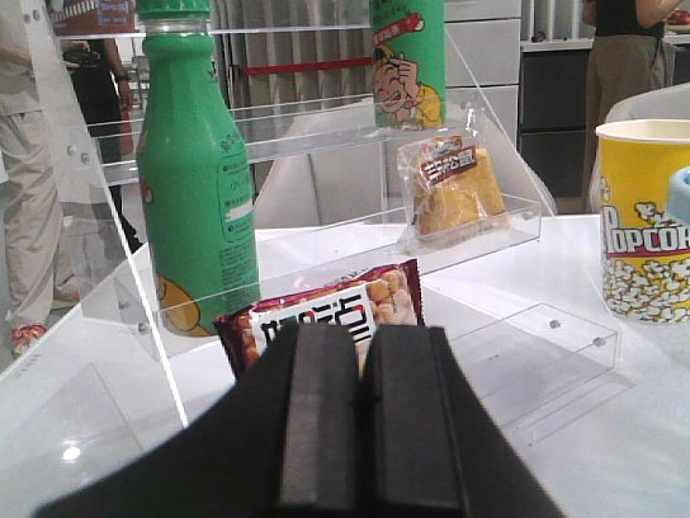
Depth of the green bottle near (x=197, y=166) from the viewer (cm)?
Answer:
Looks like 35.6 cm.
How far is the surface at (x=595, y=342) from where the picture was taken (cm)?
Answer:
Close to 55.2 cm.
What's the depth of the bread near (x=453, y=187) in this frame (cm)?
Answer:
It's roughly 49.8 cm from the lens.
